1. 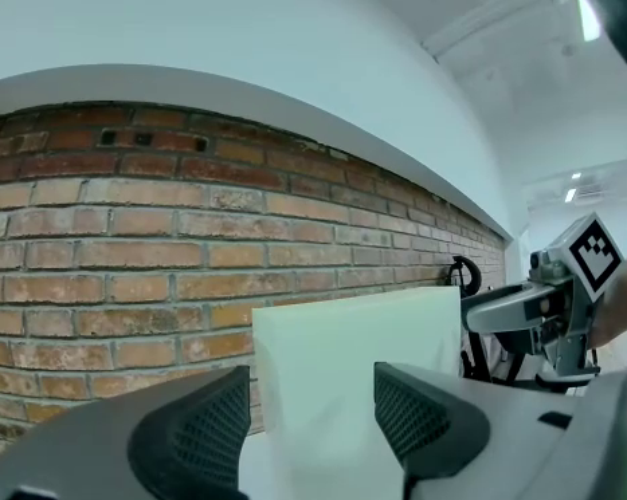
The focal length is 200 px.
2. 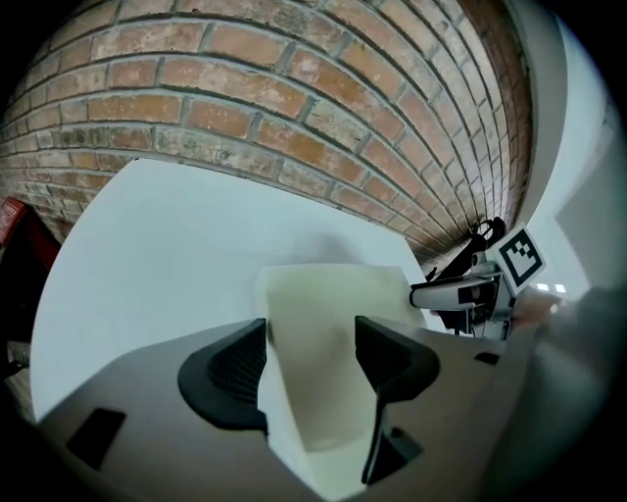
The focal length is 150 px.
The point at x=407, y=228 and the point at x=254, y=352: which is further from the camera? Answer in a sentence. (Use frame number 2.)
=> Checking the point at x=407, y=228 against the point at x=254, y=352, the farther from the camera turns out to be the point at x=407, y=228.
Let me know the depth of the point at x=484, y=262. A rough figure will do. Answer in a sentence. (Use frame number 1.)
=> The depth of the point at x=484, y=262 is 1335 millimetres.
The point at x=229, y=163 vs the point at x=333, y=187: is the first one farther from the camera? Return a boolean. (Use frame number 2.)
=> False
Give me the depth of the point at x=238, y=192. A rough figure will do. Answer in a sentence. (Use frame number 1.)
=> Looking through the camera, the point at x=238, y=192 is about 412 millimetres away.
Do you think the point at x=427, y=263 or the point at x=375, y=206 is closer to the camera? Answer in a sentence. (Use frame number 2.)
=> When the point at x=427, y=263 and the point at x=375, y=206 are compared by distance to the camera, the closer is the point at x=375, y=206.
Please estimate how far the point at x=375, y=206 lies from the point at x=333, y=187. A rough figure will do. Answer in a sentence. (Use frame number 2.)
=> The real-world distance between the point at x=375, y=206 and the point at x=333, y=187 is approximately 143 millimetres.
